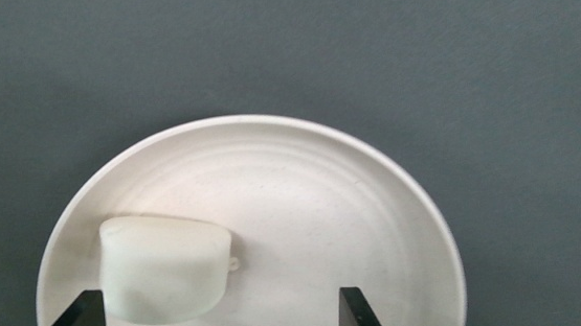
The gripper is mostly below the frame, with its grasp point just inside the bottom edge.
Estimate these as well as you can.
gripper tip distance to the plate at (330, 210): 0.07 metres.
